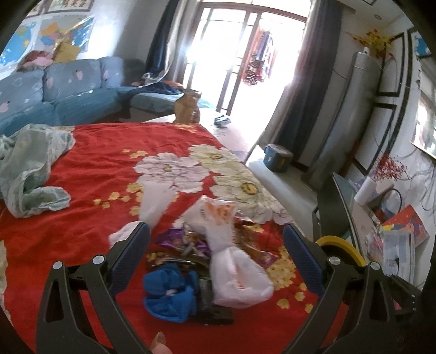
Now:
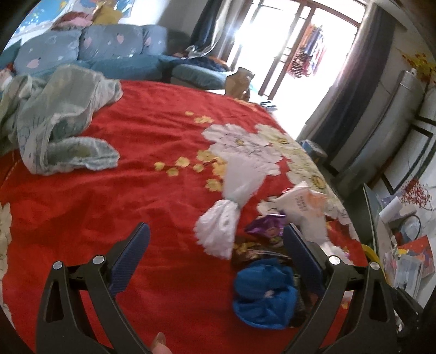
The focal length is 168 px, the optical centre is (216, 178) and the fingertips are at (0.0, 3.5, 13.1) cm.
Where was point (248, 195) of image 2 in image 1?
[157, 215]
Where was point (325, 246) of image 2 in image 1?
[226, 251]
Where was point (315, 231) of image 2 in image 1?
[217, 238]
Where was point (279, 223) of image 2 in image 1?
[182, 235]
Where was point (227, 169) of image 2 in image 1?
[142, 197]
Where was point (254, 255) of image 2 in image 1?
[160, 261]
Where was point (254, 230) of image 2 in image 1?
[162, 242]
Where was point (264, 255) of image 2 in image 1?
[167, 261]
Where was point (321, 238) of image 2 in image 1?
[224, 244]
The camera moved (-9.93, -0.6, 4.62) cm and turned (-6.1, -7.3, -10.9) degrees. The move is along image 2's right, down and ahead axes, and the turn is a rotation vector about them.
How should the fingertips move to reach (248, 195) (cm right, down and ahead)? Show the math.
In image 1: (157, 215)
Lens distortion: too large to triangulate
Depth ~ 19.4 cm
Right of the camera = (x - centre x) * depth / focal length = (248 - 216) * 19.4 / 168 = 3.7 cm
Down from the camera = (y - centre y) * depth / focal length = (195 - 178) * 19.4 / 168 = 2.0 cm
Offset = (right, down, depth) - fingertips = (3.7, 2.0, 19.4) - (0.0, 3.5, 13.1) = (3.7, -1.5, 6.3) cm
Between the fingers? no
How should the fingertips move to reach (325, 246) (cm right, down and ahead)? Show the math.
In image 1: (226, 251)
Lens distortion: too large to triangulate
Depth ~ 14.5 cm
Right of the camera ~ 11.9 cm
Down from the camera ~ 7.4 cm
Offset = (right, down, depth) - fingertips = (11.9, 7.4, 14.5) - (0.0, 3.5, 13.1) = (11.9, 3.9, 1.4) cm
Between the fingers? no
